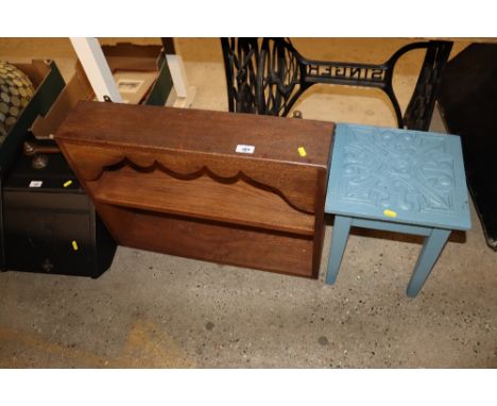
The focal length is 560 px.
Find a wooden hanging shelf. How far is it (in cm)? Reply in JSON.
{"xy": [204, 181], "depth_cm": 136.4}
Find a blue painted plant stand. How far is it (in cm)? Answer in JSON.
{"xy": [397, 190], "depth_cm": 119.1}
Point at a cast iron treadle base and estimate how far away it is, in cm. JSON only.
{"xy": [295, 74], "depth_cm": 147.3}
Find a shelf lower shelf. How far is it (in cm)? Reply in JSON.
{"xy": [202, 200], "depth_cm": 132.6}
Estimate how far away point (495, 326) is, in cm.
136.4
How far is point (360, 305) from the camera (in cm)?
142.5
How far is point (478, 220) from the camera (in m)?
1.544
